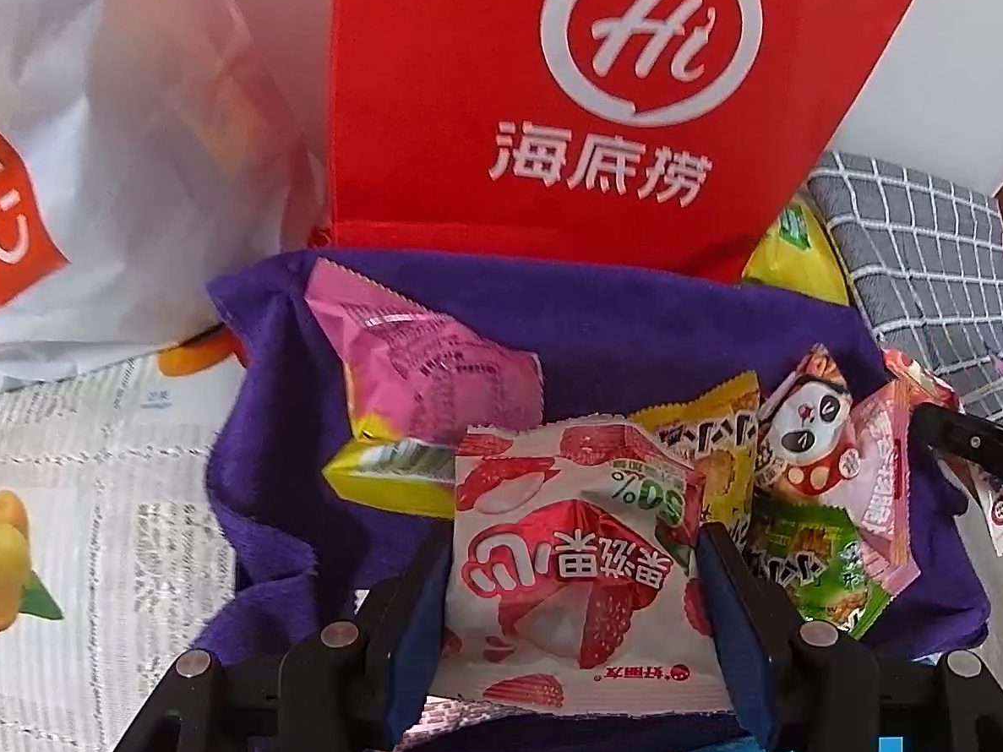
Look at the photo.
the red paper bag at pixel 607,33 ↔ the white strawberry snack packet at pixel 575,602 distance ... 0.176 metres
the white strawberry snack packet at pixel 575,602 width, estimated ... 0.051 metres
